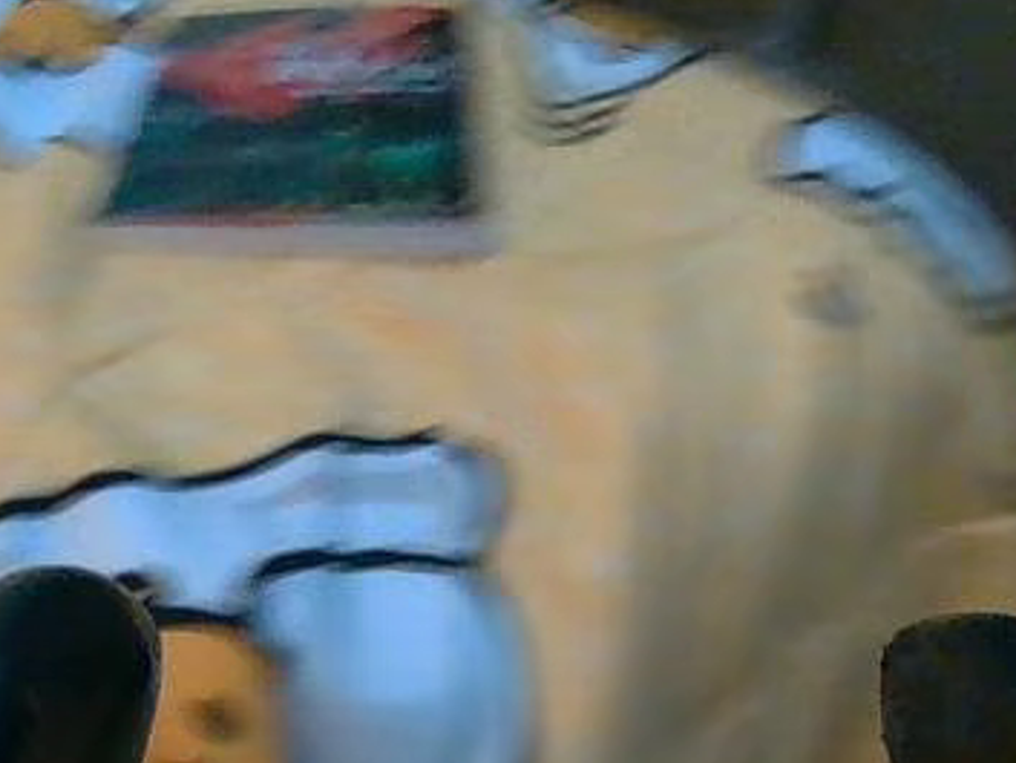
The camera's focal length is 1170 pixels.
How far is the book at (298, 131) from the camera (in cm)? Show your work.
Actual size ≈ 13.2 cm
Opposite edges: (139, 131), (467, 131)
Size in pixels = 467 − 139 = 328 px
Distance from the camera = focal length × actual size / size in pixels = 1170 × 13.2 / 328 = 47.1 cm
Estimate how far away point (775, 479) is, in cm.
40.9
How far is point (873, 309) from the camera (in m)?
0.444
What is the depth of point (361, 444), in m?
0.356
